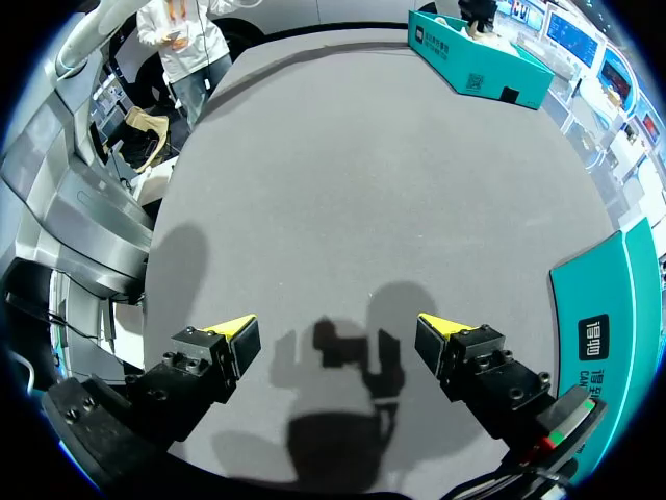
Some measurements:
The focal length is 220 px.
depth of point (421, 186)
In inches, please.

roughly 10.5 in

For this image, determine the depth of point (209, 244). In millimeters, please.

roughly 268 mm

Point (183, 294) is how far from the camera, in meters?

roughly 0.243 m

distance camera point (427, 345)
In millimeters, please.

roughly 91 mm

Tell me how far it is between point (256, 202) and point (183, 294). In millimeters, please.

roughly 166 mm

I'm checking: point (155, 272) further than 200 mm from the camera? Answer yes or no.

yes

